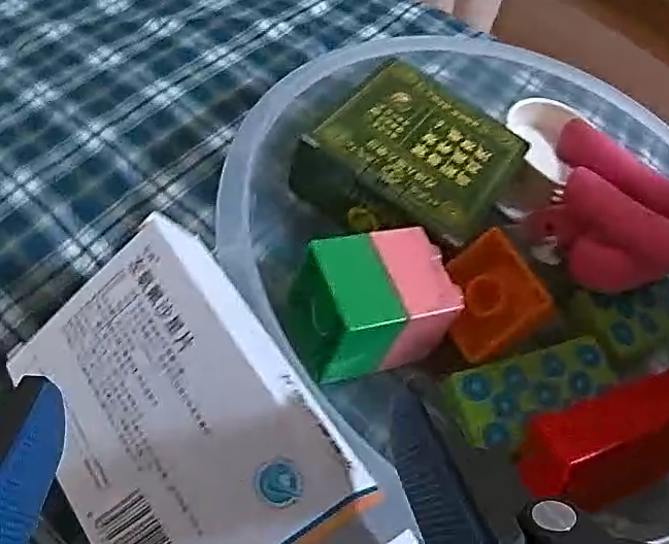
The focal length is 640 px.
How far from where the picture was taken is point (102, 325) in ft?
0.493

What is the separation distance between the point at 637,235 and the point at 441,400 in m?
0.086

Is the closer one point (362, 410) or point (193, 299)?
point (193, 299)

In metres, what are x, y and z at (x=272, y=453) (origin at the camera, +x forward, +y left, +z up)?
(0.126, 0.012, -0.037)

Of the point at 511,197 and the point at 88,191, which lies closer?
the point at 88,191

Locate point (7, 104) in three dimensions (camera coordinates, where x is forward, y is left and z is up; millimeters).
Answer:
(238, 138, 71)

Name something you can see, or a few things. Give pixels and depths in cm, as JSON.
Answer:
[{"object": "orange brick", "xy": [500, 292], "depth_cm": 19.5}, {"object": "green-pink brick", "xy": [371, 302], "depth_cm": 17.5}, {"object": "green box", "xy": [402, 140], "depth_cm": 21.5}, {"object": "red brick", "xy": [608, 436], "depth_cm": 16.2}, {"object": "white medicine box", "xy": [211, 441], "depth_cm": 13.1}]

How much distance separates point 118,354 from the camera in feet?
0.479

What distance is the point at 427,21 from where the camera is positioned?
33.3 cm

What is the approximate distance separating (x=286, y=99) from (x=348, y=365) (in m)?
0.099

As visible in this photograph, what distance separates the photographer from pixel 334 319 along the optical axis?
0.567ft

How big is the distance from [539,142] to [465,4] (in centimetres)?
129.2

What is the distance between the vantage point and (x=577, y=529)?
7.8cm

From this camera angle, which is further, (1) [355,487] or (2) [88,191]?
(2) [88,191]

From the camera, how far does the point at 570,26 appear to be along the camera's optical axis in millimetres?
1980

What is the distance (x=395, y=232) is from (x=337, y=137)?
40 mm

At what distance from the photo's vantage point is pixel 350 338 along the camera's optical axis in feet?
0.563

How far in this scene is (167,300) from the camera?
0.144m
